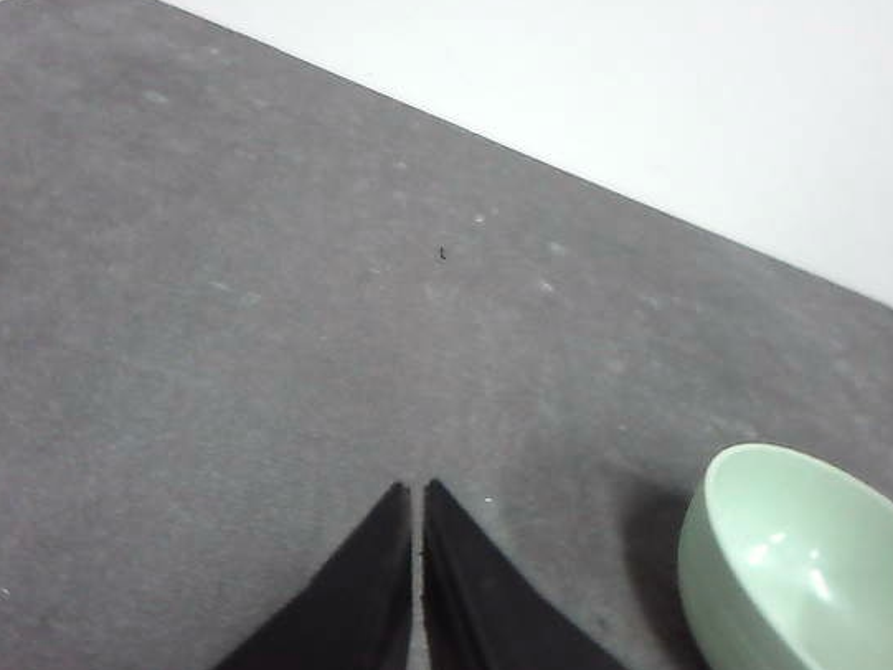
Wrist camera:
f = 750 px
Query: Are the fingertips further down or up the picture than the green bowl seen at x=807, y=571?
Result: up
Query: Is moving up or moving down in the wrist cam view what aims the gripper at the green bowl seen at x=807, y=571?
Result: down
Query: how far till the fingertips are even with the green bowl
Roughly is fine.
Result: approx. 166 millimeters
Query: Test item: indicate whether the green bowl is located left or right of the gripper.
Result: right
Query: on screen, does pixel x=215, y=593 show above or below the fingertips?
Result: below
